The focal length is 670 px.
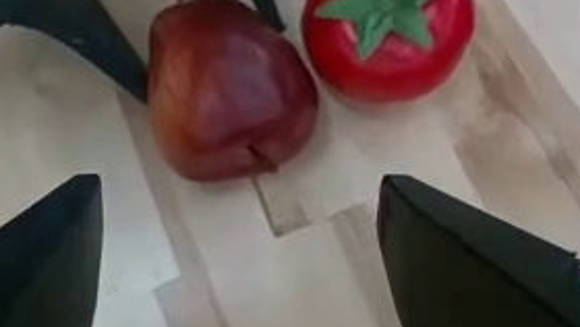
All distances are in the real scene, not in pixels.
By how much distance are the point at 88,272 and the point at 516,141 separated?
0.26 m

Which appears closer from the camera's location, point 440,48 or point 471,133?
point 440,48

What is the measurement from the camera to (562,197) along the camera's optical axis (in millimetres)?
308

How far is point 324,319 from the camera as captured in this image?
294 mm

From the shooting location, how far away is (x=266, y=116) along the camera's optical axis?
0.26 metres

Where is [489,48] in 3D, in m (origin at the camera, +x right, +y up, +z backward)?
(0.090, 0.054, -0.321)

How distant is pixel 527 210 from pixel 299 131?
0.11m

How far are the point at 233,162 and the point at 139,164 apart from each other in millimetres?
57

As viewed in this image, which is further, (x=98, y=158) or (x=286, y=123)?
(x=98, y=158)

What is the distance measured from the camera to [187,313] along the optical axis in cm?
29.3

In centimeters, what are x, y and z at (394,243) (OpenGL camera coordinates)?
(1.5, -1.2, -10.5)

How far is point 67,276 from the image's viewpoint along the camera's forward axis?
83 millimetres

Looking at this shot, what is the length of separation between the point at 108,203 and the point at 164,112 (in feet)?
0.20

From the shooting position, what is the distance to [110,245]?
298 millimetres

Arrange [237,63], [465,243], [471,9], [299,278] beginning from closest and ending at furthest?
[465,243]
[237,63]
[471,9]
[299,278]

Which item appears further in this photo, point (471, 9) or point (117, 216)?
point (117, 216)

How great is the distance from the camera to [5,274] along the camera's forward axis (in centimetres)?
6.9

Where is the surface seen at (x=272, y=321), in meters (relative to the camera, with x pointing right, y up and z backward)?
(-0.009, -0.066, -0.293)

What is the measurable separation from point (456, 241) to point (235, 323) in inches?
8.58

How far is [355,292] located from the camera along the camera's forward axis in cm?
29.7

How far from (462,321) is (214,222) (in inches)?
8.70

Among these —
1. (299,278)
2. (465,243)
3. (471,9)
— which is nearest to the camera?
(465,243)

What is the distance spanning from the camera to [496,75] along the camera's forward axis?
1.045ft
